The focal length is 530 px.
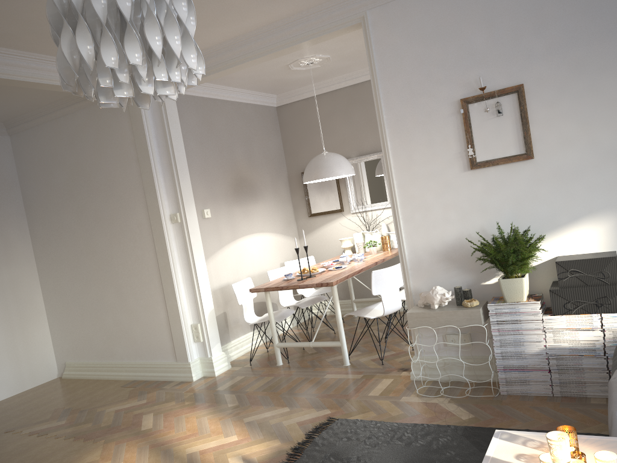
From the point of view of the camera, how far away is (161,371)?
199 inches

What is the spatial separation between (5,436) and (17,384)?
1372 mm

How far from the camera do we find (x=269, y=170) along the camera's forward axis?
6383 mm

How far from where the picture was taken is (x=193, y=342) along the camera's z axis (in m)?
4.95

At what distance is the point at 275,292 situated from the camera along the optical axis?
20.3 ft

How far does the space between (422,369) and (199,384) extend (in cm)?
200

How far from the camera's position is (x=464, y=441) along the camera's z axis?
2.88 metres

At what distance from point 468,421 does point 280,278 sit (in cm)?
244

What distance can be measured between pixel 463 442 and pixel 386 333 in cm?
218

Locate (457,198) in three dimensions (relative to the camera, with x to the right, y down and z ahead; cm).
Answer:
(101, -28, 362)

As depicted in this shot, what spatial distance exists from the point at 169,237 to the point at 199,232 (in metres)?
0.28

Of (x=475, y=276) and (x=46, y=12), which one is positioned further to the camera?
(x=475, y=276)

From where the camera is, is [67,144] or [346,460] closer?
[346,460]

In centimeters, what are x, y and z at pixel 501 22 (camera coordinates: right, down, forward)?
(120, -136, 334)

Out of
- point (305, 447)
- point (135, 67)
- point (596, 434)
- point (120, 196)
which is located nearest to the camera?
point (135, 67)

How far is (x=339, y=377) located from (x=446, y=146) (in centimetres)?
197

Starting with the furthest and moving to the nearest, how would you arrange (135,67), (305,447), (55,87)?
(55,87), (305,447), (135,67)

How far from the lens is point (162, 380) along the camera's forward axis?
5.03 m

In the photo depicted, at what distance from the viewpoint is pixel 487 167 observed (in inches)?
138

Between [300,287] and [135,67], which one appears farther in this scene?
[300,287]

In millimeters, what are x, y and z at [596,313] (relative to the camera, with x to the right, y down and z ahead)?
(1663, 426, 3081)

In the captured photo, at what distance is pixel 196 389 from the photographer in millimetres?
4607

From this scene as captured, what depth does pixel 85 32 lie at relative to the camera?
1.19 meters
